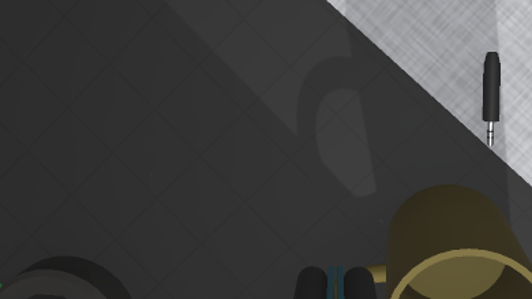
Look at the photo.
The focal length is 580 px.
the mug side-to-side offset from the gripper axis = 71 millimeters to the right
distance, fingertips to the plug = 207 millimeters
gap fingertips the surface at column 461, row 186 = 214 millimeters
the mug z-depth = 335 millimeters
